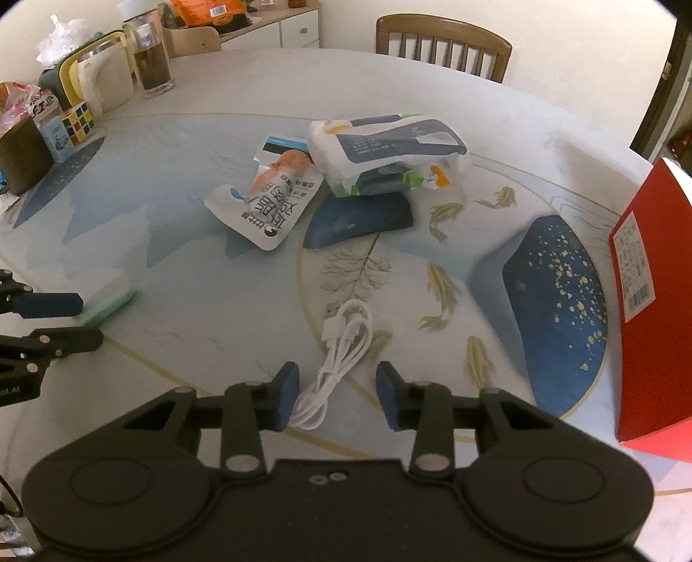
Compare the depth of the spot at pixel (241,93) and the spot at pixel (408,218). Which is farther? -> spot at pixel (241,93)
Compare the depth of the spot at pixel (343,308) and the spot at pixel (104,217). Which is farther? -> spot at pixel (104,217)
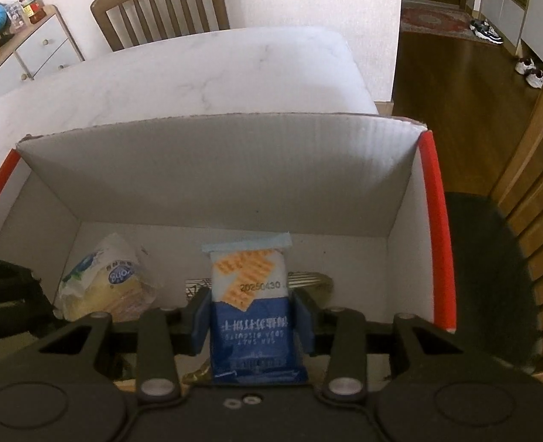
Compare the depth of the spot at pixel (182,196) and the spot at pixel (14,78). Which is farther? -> spot at pixel (14,78)
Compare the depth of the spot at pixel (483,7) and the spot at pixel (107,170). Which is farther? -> spot at pixel (483,7)
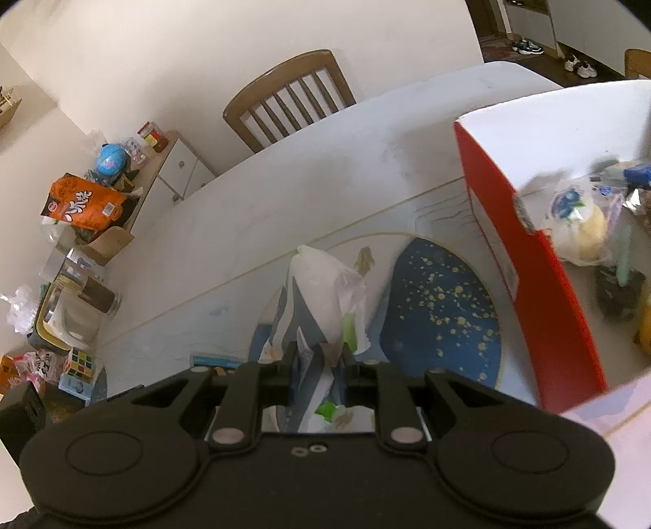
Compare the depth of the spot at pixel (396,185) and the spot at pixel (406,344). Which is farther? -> spot at pixel (396,185)
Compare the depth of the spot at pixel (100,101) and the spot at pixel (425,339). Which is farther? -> spot at pixel (100,101)
